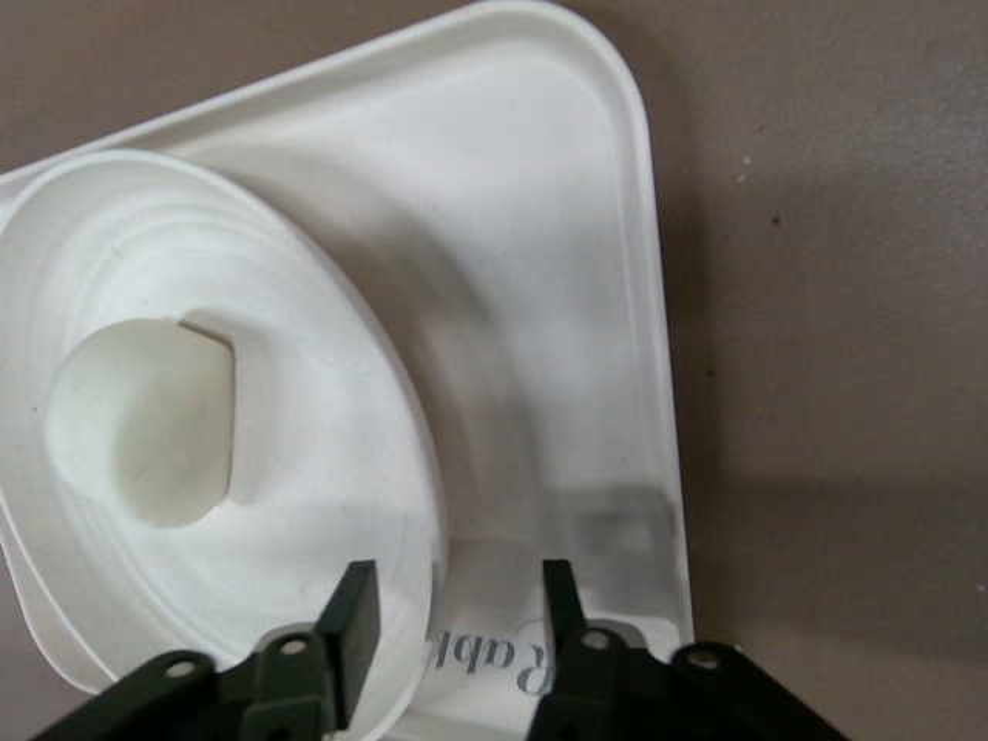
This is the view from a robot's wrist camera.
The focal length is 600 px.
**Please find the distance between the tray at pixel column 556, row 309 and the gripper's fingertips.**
8.1 cm.

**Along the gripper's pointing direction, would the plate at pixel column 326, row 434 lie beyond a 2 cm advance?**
Yes.

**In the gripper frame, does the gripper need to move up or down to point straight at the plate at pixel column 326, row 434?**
Up.

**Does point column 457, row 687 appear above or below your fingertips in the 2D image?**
Below.

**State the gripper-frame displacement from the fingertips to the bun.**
9.1 cm left, then 4.6 cm up, then 1.2 cm forward.

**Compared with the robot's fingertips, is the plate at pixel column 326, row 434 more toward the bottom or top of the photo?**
Top.

